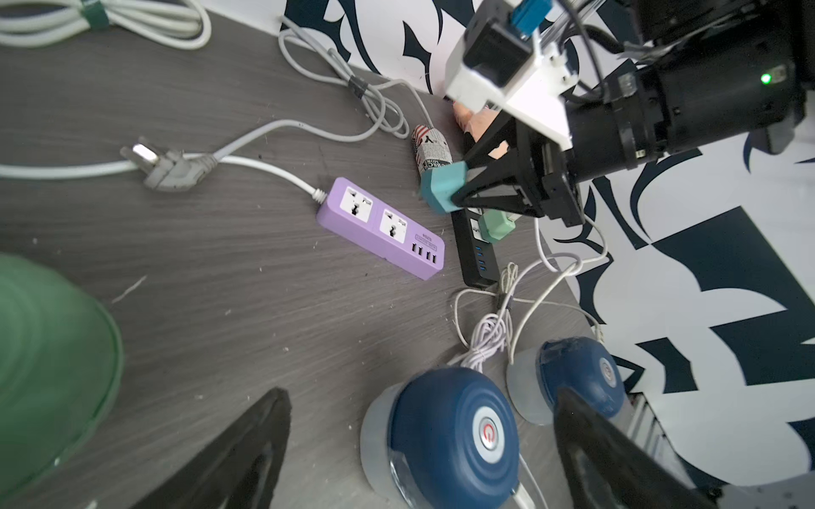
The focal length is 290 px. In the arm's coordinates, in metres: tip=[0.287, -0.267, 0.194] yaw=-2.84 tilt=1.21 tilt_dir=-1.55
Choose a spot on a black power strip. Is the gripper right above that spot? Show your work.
Black power strip: at (476, 253)
Where the gripper would land: (274, 443)
Error right in the image ≈ 0.212 m
Error up in the image ≈ 0.225 m
Image right, in the arm's axes = (cos(yaw), sin(yaw)) = (cos(-2.84), sin(-2.84)) = (-0.955, -0.297)
Image up, in the arm's axes = (-sin(yaw), cos(yaw)) = (0.297, -0.955)
Move = error right × image right + error up × image up = 0.212 × (-0.955, -0.297) + 0.225 × (0.297, -0.955) = (-0.136, -0.278) m
New position = tip + move = (0.287, -0.267) + (-0.136, -0.278) = (0.151, -0.545) m
Length of the move = √((-0.136)² + (-0.278)²) = 0.309 m
Lined up (within 0.02 m)? 0.309 ≥ 0.02, so no
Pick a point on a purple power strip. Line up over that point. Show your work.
Purple power strip: at (358, 216)
Where the gripper would land: (274, 443)
Error right in the image ≈ 0.024 m
Error up in the image ≈ 0.195 m
Image right, in the arm's axes = (cos(yaw), sin(yaw)) = (cos(-2.84), sin(-2.84)) = (-0.955, -0.297)
Image up, in the arm's axes = (-sin(yaw), cos(yaw)) = (0.297, -0.955)
Move = error right × image right + error up × image up = 0.024 × (-0.955, -0.297) + 0.195 × (0.297, -0.955) = (0.035, -0.193) m
New position = tip + move = (0.287, -0.267) + (0.035, -0.193) = (0.322, -0.460) m
Length of the move = √(0.035² + (-0.193)²) = 0.196 m
Lined up to begin with (within 0.02 m)? 0.196 ≥ 0.02, so no
